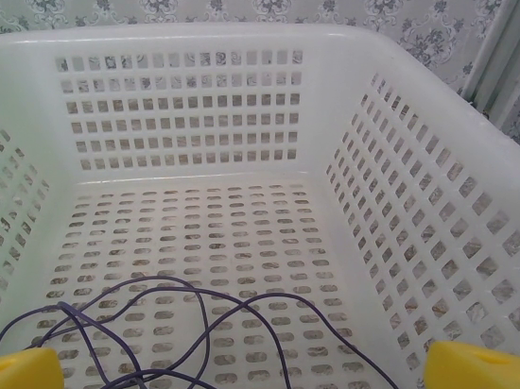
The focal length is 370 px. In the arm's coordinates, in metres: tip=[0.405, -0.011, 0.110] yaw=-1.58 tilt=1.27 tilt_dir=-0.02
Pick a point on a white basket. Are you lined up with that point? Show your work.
White basket: pixel (182, 100)
Where the gripper would land, going straight down: below the image
Gap right in the image ≈ -0.040 m
Gap up in the image ≈ 0.205 m
Image right, in the arm's axes = (cos(yaw), sin(yaw)) = (cos(-1.58), sin(-1.58)) = (-0.009, -1.000)
Image up, in the arm's axes = (-sin(yaw), cos(yaw)) = (1.000, -0.009)
Move = gap right · image right + gap up · image up = -0.040 · (-0.009, -1.000) + 0.205 · (1.000, -0.009) = (0.205, 0.038) m
New position = tip + move = (0.405, -0.011) + (0.205, 0.038) = (0.610, 0.027) m
Length of the move = √(0.205² + 0.038²) = 0.208 m
Lined up (within 0.02 m)? 0.208 ≥ 0.02, so no
